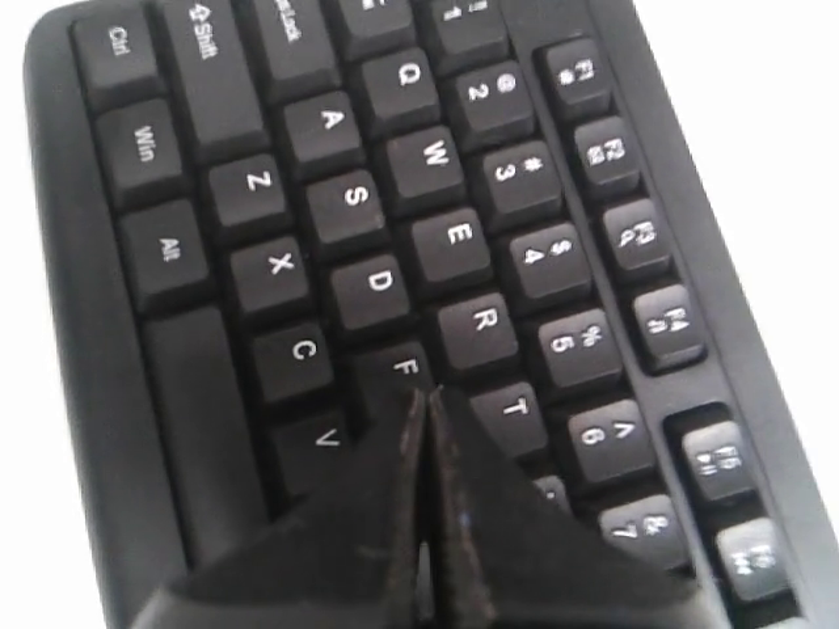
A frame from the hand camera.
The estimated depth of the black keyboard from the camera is 13.8 centimetres.
